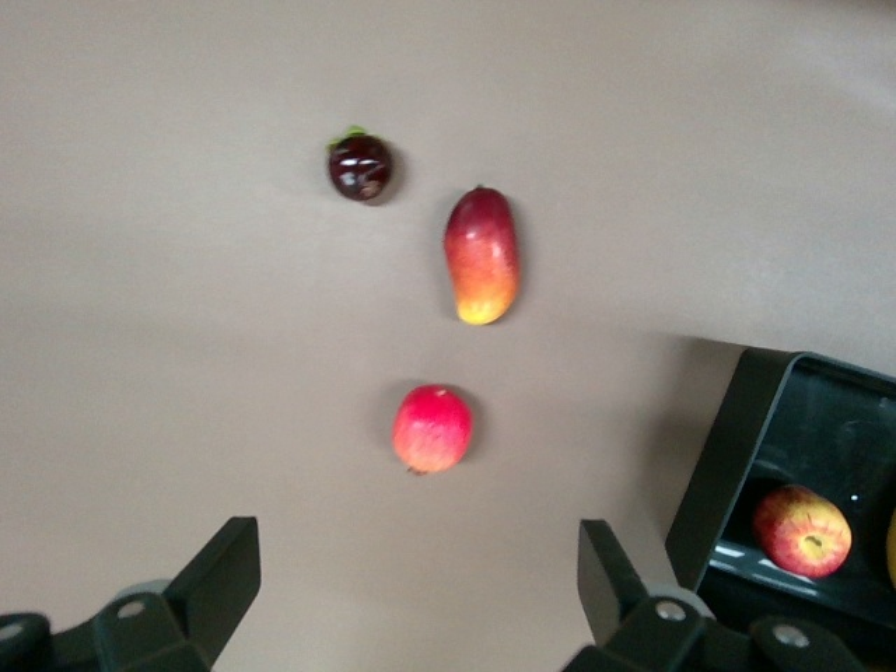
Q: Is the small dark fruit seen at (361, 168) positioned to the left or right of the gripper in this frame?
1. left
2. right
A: 1
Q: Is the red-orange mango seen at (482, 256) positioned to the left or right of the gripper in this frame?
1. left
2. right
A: 2
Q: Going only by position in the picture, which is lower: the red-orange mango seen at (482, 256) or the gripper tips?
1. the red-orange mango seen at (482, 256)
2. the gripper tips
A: 2
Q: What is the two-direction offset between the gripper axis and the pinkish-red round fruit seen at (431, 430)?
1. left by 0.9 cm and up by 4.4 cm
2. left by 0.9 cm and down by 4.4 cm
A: 2
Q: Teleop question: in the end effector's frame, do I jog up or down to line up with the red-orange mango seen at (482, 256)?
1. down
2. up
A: 2
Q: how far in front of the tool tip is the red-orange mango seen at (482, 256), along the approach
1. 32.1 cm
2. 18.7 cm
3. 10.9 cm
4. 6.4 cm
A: 1
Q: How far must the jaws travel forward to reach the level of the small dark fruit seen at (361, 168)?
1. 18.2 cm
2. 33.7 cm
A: 2
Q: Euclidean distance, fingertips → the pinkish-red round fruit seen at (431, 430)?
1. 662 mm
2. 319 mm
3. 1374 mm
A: 2
